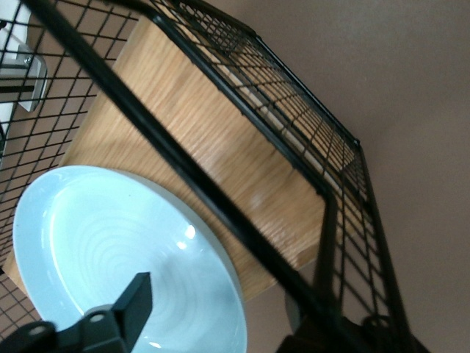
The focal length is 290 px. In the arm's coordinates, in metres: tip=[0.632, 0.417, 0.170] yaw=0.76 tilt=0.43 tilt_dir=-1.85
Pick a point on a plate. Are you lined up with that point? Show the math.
Plate: at (93, 226)
Spot straight below the gripper: (219, 278)
Offset right in the image: about -0.094 m
Offset up in the image: about 0.017 m
Image right, in the arm's axes = (cos(yaw), sin(yaw)) = (cos(0.76), sin(0.76)) = (0.725, 0.689)
Image up, in the arm's axes = (-sin(yaw), cos(yaw)) = (-0.689, 0.725)
Move = offset right * image right + offset up * image up = -0.094 * (0.725, 0.689) + 0.017 * (-0.689, 0.725) = (-0.080, -0.052) m
New position = tip + move = (0.632, 0.417) + (-0.080, -0.052) = (0.552, 0.365) m
Distance to move = sqrt((-0.080)^2 + (-0.052)^2) = 0.095 m
Lined up (within 0.02 m)? 0.095 >= 0.02, so no
